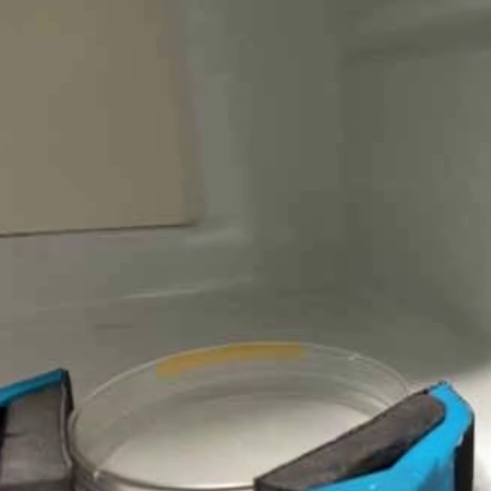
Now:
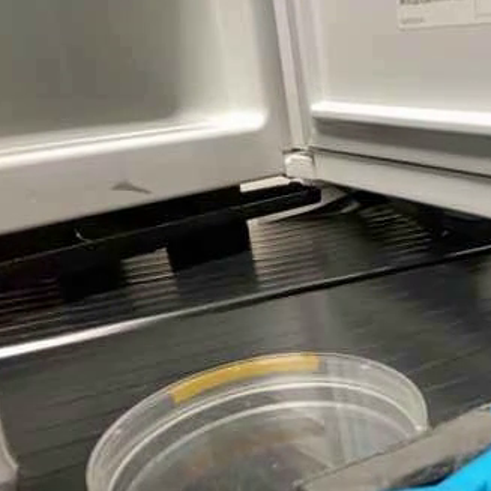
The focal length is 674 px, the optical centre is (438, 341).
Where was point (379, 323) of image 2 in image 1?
out of view
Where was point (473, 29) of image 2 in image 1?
out of view
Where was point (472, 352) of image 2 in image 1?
out of view
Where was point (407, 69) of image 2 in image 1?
out of view
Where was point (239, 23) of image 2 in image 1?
out of view
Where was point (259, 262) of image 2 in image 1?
out of view
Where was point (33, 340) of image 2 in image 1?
out of view
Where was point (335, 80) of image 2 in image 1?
out of view
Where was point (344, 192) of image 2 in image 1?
out of view
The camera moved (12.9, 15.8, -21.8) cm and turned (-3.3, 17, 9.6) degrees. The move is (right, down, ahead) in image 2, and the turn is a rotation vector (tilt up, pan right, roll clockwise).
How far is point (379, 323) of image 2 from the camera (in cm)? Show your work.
In image 1: out of view, so can't triangulate
Depth ≈ 30.5 cm
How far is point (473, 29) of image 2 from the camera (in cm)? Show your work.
In image 1: out of view, so can't triangulate
Depth ≈ 28.8 cm
